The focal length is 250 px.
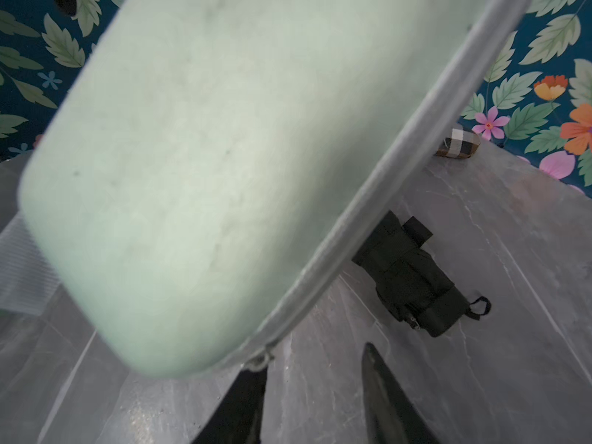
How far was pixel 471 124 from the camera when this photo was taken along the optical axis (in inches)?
17.82

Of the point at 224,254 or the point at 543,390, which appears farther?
the point at 543,390

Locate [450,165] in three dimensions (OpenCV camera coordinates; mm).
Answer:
(260, -87, 402)

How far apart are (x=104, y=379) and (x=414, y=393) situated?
11.61 inches

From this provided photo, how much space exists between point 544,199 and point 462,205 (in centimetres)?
13.3

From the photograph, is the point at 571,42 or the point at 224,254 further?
the point at 571,42

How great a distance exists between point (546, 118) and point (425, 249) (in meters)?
0.292

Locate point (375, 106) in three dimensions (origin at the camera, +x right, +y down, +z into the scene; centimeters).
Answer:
(1.6, -2.2, 4.9)

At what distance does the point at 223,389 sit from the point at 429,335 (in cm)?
21.2

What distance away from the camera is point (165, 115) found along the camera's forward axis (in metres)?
0.062

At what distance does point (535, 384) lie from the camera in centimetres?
23.2

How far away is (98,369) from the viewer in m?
0.254

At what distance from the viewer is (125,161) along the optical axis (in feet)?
0.210

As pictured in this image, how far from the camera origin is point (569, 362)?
24.1cm

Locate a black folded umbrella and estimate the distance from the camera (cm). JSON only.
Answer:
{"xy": [409, 276], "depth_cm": 24.7}

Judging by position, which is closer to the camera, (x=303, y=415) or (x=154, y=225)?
(x=154, y=225)

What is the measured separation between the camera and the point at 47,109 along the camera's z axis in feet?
1.542

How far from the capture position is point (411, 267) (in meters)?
0.253
